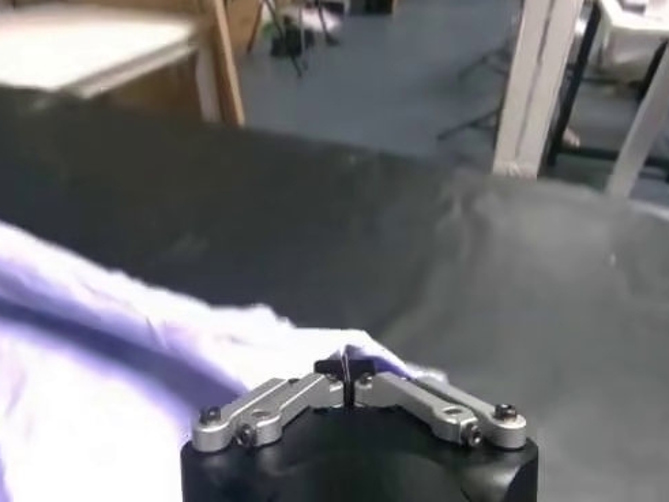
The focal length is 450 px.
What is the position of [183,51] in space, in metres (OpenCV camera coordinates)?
(-0.386, -0.509, 1.135)

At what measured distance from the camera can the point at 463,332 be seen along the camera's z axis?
0.33 metres

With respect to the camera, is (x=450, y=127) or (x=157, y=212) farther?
(x=450, y=127)

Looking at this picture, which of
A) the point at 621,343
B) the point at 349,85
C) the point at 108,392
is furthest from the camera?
the point at 349,85

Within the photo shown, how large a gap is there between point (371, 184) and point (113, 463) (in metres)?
0.36

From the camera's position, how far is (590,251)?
15.84 inches

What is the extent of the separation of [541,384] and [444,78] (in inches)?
124.57

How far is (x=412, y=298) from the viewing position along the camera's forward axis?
363mm

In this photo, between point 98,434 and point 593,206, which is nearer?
point 98,434

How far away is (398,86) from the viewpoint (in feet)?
9.88

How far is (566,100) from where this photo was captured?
6.393 feet

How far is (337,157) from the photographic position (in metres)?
0.55

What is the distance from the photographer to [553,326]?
1.103 feet

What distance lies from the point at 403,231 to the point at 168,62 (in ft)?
3.06

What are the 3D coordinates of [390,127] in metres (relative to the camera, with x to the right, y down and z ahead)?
(0.308, -0.685, 2.518)

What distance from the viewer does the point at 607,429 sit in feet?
0.90

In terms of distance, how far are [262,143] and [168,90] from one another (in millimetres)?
1159

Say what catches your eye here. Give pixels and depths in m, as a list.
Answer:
- shirt (33, 341): 0.318 m
